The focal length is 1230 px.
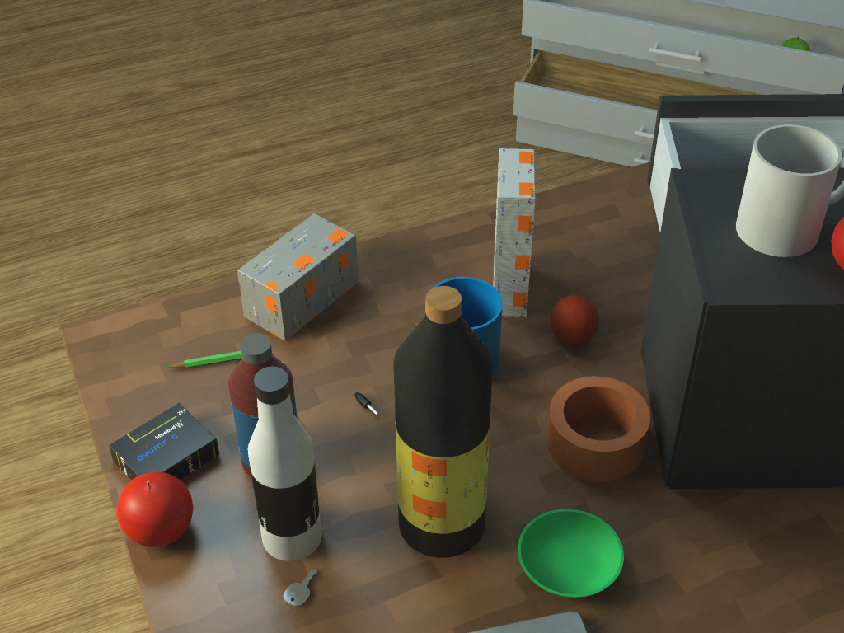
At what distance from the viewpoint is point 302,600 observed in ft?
3.87

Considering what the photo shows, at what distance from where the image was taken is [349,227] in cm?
285.7

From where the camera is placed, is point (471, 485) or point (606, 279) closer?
point (471, 485)

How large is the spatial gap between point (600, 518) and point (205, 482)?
1.345ft

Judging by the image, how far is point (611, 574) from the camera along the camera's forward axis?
1184mm

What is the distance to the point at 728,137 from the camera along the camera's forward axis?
1367 mm

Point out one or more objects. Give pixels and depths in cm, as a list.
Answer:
- bottle [443, 429]: 108.4 cm
- box [514, 228]: 137.1 cm

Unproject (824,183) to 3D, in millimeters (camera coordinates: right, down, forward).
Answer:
(356, -118, 1089)

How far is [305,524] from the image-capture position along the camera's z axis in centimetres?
118.6

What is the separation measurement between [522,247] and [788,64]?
1.52 meters

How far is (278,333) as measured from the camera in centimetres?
143.6

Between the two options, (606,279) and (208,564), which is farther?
(606,279)

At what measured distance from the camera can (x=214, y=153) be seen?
10.067 ft

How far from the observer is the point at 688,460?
1246 mm

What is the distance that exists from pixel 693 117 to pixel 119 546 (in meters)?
1.36

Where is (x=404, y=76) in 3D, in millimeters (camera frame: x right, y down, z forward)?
(-48, -647, 3314)

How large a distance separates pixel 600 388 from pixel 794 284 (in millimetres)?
273

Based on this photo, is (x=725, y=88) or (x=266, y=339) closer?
(x=266, y=339)
